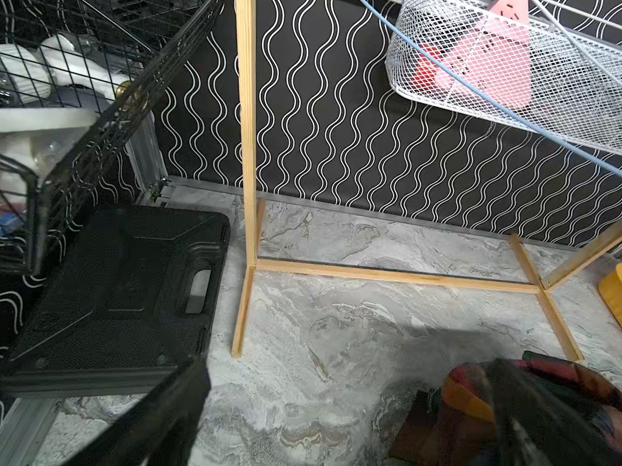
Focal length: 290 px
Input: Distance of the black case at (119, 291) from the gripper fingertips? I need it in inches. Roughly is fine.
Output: roughly 15 inches
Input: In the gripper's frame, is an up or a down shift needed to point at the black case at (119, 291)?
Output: down
